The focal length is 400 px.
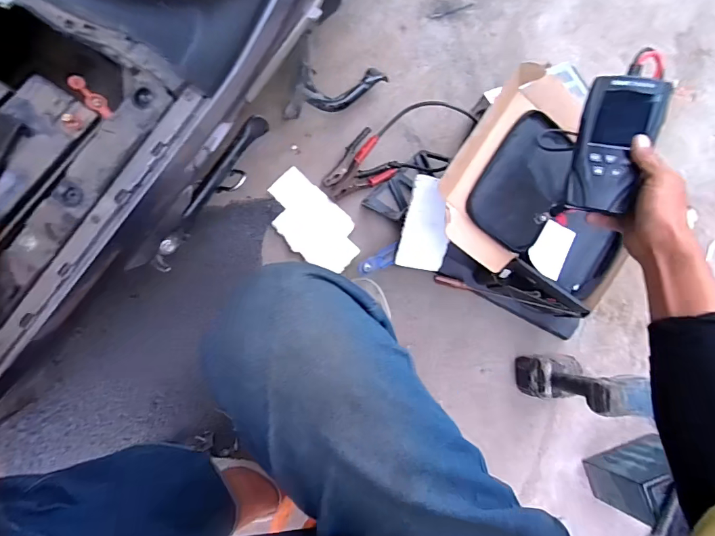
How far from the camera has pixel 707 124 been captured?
2.915 ft

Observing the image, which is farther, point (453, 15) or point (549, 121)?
point (453, 15)

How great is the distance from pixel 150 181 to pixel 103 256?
9.7 cm

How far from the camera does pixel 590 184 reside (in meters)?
0.477

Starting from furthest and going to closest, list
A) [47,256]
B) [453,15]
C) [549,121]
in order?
[453,15] > [549,121] > [47,256]

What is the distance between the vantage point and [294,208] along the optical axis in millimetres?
765

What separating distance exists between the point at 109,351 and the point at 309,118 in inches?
21.91

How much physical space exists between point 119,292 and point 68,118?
1.225ft

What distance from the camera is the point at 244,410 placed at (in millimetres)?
287

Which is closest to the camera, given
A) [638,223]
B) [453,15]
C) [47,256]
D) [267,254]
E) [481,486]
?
[481,486]

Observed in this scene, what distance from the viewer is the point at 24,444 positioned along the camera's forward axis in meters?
0.633

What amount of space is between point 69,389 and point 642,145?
888mm

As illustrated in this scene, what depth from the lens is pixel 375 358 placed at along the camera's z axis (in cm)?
31.0

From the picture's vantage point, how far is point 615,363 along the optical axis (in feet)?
2.734

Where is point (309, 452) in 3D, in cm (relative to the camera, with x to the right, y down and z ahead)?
(-3.5, 13.3, 29.0)

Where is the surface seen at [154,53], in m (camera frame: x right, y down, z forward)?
(-0.201, -0.212, 0.400)

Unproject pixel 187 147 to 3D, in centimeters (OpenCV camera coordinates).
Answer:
(-18.3, -13.0, 43.6)

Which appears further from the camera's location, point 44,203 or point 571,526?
point 571,526

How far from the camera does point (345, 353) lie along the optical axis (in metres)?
0.293

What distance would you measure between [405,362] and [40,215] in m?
0.373

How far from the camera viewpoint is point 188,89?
1.353 feet

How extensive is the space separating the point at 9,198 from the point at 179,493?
367 mm

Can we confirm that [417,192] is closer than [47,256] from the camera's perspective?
No
